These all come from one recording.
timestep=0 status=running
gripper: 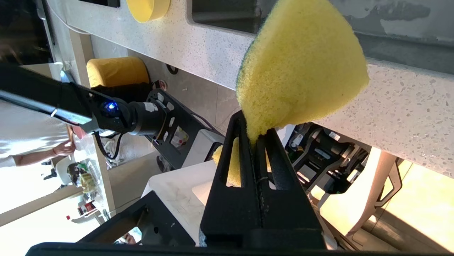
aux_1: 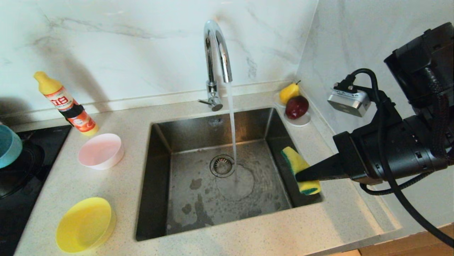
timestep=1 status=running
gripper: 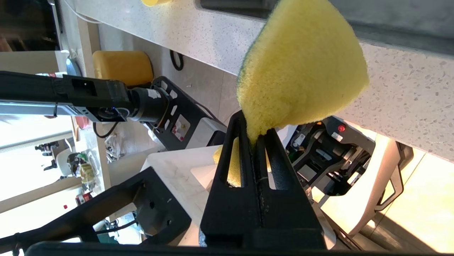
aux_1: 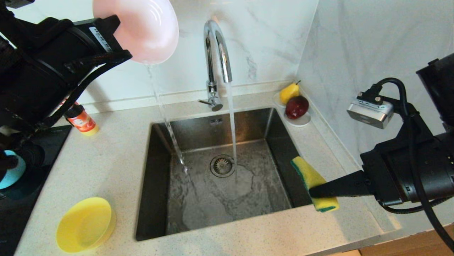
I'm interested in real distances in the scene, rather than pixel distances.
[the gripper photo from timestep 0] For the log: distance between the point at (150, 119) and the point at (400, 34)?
I'd say 548 mm.
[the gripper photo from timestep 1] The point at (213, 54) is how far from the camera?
451 mm.
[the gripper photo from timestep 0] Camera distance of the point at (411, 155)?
266 mm, roughly.
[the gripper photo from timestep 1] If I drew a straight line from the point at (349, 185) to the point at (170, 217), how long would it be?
Straight line: 980 mm.
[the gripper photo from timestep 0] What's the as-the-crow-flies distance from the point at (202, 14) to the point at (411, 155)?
It's about 432 mm.
